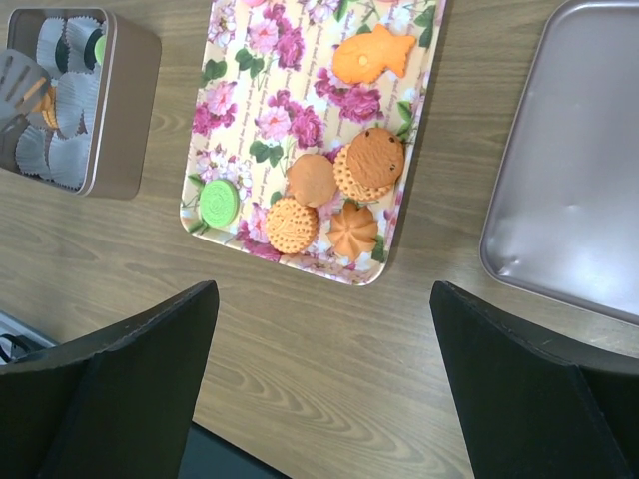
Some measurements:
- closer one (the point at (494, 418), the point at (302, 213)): the point at (494, 418)
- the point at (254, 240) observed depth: 14 inches
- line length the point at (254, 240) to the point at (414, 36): 8 inches
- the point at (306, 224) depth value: 12 inches
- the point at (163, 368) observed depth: 4 inches
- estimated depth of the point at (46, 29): 17 inches
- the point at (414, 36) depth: 11 inches
